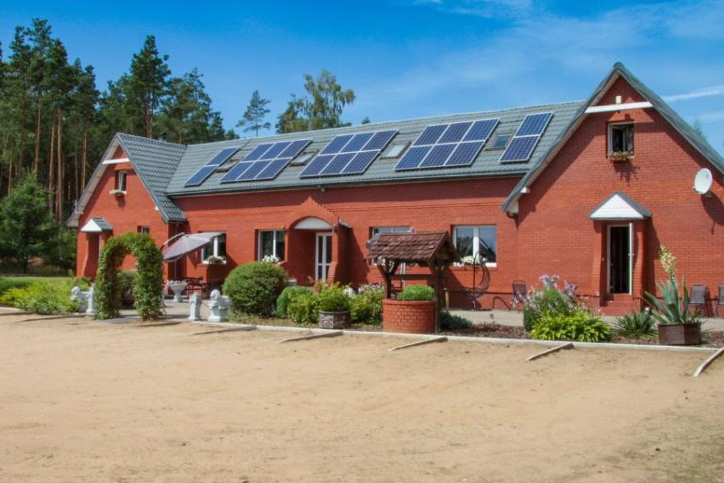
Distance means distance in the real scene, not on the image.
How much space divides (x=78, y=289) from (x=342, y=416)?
14.7m

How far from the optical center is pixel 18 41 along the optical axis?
2187 inches

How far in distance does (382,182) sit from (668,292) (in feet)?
41.2

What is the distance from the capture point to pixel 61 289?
21.8m

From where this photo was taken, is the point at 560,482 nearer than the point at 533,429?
Yes

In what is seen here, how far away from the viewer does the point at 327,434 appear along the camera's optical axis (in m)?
7.30

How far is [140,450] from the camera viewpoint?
6.61 m

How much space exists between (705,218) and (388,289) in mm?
8718

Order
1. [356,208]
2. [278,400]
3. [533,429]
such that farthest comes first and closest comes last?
1. [356,208]
2. [278,400]
3. [533,429]

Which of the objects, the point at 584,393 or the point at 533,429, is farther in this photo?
the point at 584,393

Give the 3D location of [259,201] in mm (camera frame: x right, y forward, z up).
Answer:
(-3788, 27600, 1470)

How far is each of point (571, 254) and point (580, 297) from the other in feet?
4.43

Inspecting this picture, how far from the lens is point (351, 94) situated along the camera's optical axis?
2087 inches

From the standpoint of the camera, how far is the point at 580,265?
20474 millimetres

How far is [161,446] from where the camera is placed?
6.79m

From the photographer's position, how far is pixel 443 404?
878 cm

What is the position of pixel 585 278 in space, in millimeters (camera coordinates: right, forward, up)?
(6065, 20414, -1001)

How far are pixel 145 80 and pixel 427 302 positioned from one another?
4892 cm

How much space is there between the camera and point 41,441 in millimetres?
6837

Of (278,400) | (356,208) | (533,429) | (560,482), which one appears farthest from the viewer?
(356,208)

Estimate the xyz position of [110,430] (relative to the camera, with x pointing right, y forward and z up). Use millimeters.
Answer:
(-2489, 7336, -1870)

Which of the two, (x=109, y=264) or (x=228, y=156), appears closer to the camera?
(x=109, y=264)

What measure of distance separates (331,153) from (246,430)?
20681 mm
